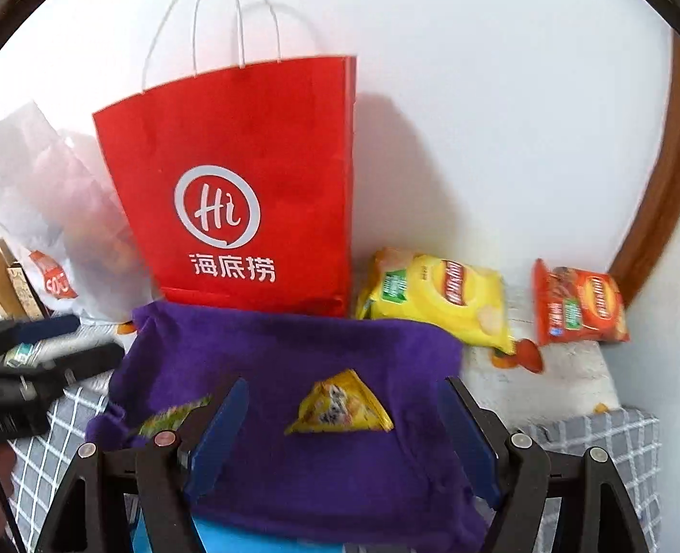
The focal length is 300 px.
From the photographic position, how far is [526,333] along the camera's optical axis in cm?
33.1

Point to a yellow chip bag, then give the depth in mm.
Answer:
(438, 295), 319 mm

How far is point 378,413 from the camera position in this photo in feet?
0.802

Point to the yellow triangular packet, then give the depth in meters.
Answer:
[342,406], 0.217 meters

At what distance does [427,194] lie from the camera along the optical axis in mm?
331

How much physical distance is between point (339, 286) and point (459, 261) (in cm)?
19.8

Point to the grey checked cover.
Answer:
(633, 448)

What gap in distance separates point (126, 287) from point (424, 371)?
14.14 inches

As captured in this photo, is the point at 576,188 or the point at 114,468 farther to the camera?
the point at 576,188

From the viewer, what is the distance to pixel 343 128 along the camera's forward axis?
0.579 ft

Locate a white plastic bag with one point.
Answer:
(49,204)

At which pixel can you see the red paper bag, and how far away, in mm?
(241, 190), 221 mm

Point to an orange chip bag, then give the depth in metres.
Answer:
(578, 306), 0.309 metres

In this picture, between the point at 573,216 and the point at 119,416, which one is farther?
the point at 573,216

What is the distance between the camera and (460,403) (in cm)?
8.7

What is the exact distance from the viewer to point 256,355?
0.979 ft

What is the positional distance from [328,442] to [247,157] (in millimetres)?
242

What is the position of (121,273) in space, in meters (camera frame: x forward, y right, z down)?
(0.290, -0.266, -0.010)

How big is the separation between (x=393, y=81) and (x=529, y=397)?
0.365 metres

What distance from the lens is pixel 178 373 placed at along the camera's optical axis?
278 mm

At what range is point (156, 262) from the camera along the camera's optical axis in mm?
285

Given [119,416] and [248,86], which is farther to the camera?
[119,416]

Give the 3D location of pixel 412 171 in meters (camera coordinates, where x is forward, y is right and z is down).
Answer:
(0.315, 0.082, -0.120)
